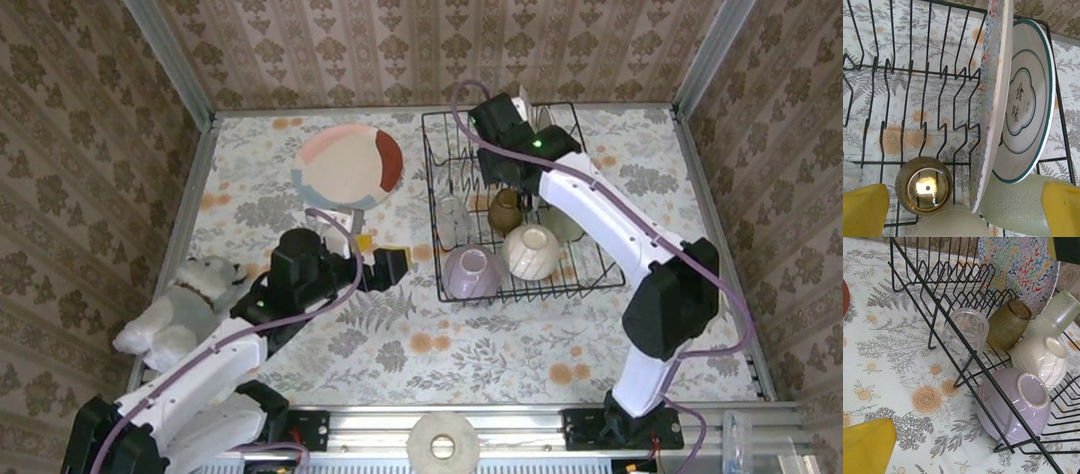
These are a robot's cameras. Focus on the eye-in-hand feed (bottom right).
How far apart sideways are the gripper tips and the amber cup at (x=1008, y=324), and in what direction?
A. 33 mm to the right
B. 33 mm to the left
A. 33 mm to the right
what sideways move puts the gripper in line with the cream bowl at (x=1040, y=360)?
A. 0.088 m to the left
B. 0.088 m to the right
B. 0.088 m to the right
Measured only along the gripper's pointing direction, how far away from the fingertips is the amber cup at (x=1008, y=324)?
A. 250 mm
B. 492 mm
A. 250 mm
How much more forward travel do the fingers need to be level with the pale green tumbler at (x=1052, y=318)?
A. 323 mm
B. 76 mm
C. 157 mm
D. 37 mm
A. 323 mm
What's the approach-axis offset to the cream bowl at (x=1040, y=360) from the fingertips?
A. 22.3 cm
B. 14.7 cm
A. 22.3 cm
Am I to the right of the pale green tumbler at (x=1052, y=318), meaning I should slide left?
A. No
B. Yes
A. No
